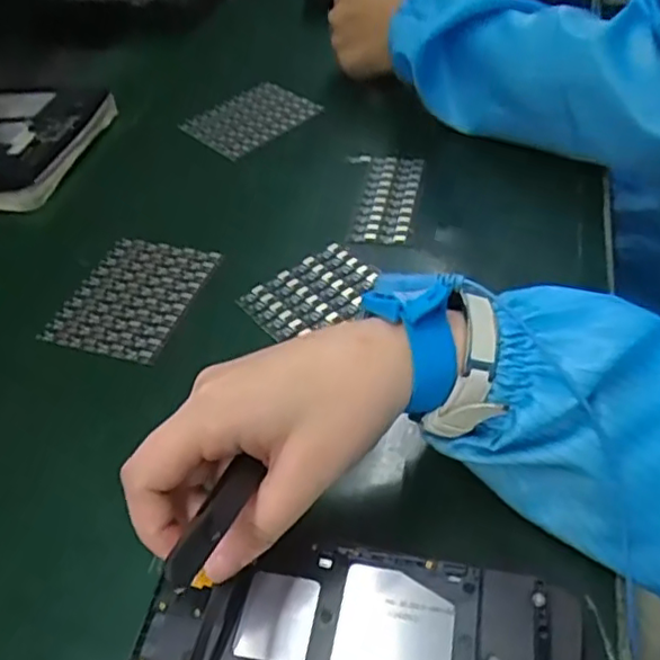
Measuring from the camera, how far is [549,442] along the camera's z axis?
257 millimetres

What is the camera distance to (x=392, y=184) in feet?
1.572

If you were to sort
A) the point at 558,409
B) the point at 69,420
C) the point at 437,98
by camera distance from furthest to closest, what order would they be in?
the point at 437,98, the point at 69,420, the point at 558,409

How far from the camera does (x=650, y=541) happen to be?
262 millimetres

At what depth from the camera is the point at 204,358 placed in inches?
14.67

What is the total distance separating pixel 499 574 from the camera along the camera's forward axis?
25.3cm

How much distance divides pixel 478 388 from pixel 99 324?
24.9cm

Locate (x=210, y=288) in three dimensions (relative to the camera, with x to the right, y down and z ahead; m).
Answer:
(-0.075, -0.026, 0.417)

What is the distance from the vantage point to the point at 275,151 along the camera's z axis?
1.706 ft

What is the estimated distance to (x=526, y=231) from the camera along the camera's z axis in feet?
1.419

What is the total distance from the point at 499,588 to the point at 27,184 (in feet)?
1.428

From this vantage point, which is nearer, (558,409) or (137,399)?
(558,409)

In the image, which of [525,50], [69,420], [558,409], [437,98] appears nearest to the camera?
[558,409]

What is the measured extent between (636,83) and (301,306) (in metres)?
0.237

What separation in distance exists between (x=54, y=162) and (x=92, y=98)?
0.081m

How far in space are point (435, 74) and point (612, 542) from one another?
33.5cm

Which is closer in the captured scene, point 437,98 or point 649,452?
point 649,452

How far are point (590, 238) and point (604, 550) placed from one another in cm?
22.3

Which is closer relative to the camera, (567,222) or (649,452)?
(649,452)

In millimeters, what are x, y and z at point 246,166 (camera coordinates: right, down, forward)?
(-65, -127, 518)

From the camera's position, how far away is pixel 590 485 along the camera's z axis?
10.12 inches

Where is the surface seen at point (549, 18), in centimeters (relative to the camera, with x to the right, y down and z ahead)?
(13.7, -19.5, 41.9)

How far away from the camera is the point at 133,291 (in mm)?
424
